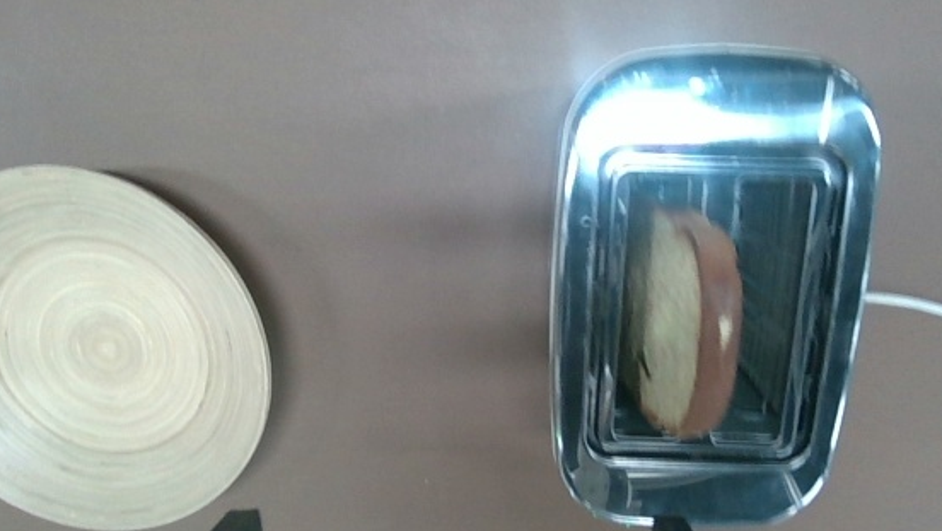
Q1. In the image, to move the toaster to the plate at column 94, row 347, is the direction down or up?
A1. down

Q2. With the gripper camera view in mind, would the toaster be narrower than 20 centimeters? Return a boolean.
A2. true

Q3. in this photo, which way does the bread have to slide to end up at the plate at column 94, row 347: right or left?
A3. left

Q4. The toaster: which way does the plate at column 94, row 347 have to move to get there, right or left?
A4. right

Q5. With the bread as the reference, is the toaster down or up on screen?
A5. up

Q6. Which is true of the plate at column 94, row 347 compared with the bread: it is farther from the camera, or it is closer to the camera?
A6. farther

Q7. Is the toaster closer to the camera than the plate at column 94, row 347? Answer closer if so, farther if not.
A7. closer

